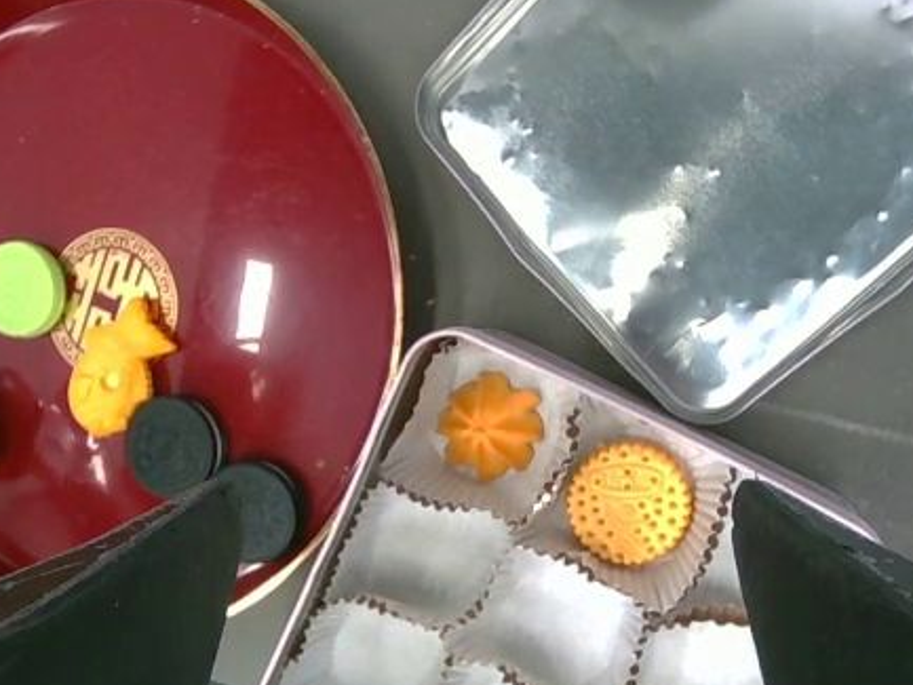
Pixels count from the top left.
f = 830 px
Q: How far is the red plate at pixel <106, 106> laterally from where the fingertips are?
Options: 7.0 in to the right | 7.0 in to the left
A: 7.0 in to the left
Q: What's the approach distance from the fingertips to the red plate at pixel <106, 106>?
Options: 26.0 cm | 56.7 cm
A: 26.0 cm
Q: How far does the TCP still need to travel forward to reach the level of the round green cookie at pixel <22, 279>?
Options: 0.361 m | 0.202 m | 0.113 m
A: 0.202 m
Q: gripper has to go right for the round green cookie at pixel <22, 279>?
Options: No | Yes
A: No
